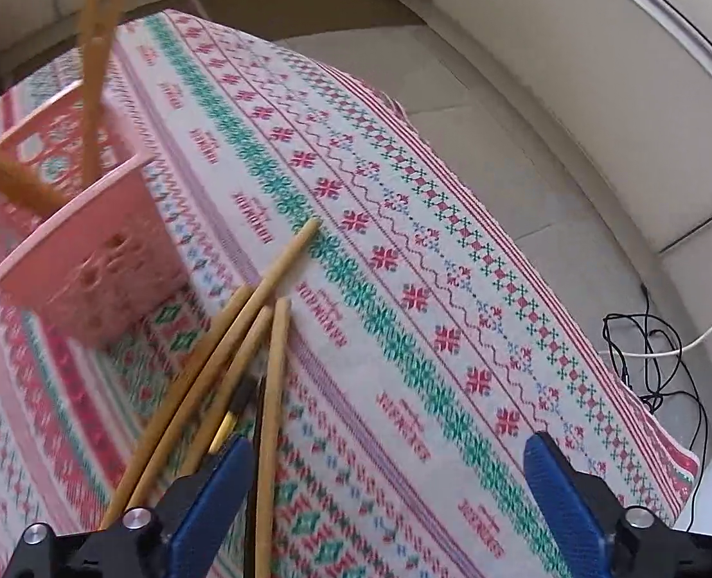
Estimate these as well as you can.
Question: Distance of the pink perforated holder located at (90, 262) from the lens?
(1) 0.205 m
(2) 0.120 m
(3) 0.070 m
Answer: 2

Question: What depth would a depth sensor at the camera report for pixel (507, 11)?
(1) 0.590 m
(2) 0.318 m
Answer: 1

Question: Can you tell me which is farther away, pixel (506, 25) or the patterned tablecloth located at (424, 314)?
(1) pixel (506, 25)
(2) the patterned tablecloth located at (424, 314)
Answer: 1

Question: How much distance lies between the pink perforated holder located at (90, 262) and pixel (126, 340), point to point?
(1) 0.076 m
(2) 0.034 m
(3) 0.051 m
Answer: 1

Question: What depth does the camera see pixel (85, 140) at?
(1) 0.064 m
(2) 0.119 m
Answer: 2

